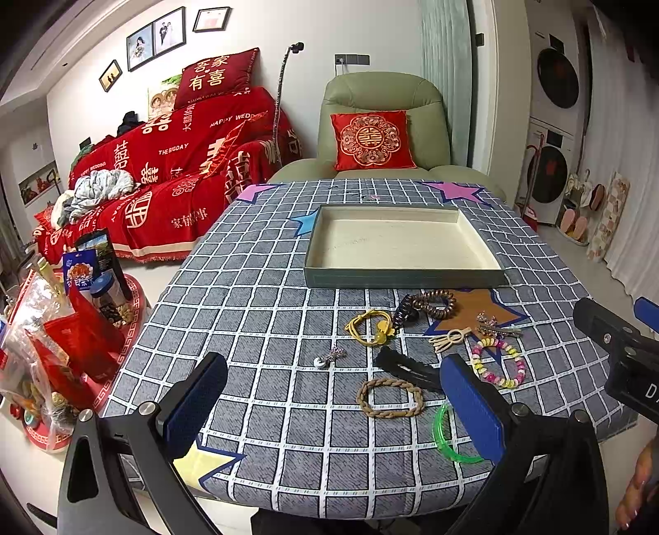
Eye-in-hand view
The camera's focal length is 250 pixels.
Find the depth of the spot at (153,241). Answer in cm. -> 123.9 cm or so.
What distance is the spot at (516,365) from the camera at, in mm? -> Maybe 228 mm.
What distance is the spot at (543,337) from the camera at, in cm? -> About 24.7 cm from the camera.
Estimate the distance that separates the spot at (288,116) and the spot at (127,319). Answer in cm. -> Straight line: 174.0 cm.
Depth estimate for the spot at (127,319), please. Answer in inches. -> I'd estimate 22.5 in.
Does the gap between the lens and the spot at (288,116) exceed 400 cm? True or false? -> false
